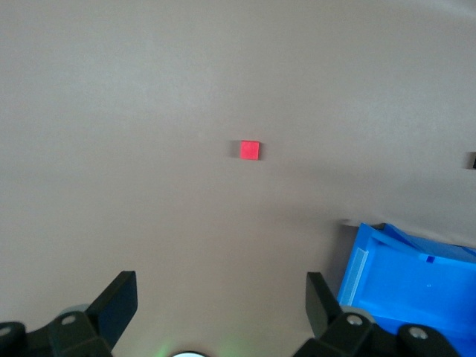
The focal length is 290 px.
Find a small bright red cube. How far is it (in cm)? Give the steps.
Pixel: (250, 148)
Edges: (240, 150), (259, 150)
Span in the image = 259 − 240 = 19 px
Actual span ≈ 3.9 cm
Distance = focal length × actual span / span in the image = 290 × 3.9 / 19 = 59.5 cm
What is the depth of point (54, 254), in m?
0.651
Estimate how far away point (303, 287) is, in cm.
65.2
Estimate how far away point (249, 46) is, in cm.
55.9
